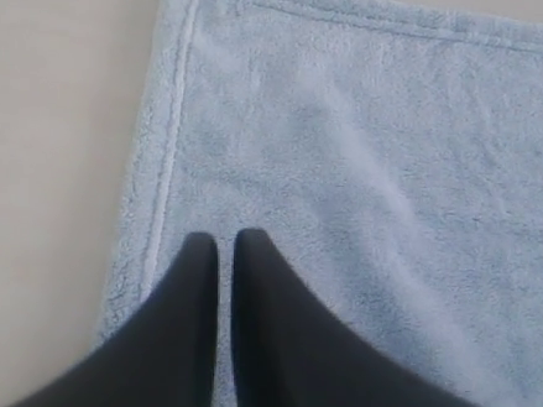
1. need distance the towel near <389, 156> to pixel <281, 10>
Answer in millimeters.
About 115mm, straight-line.
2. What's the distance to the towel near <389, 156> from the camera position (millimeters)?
The camera is 334mm from the towel near <389, 156>.
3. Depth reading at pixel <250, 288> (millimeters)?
It's 94mm away.
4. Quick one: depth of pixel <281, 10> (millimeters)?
Roughly 369mm from the viewpoint.
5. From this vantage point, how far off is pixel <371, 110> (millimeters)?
The depth is 346mm.
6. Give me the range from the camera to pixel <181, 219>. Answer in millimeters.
It's roughly 301mm from the lens.
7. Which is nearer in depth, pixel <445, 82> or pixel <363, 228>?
Pixel <363, 228>, it seems.
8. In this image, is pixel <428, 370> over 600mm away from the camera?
no
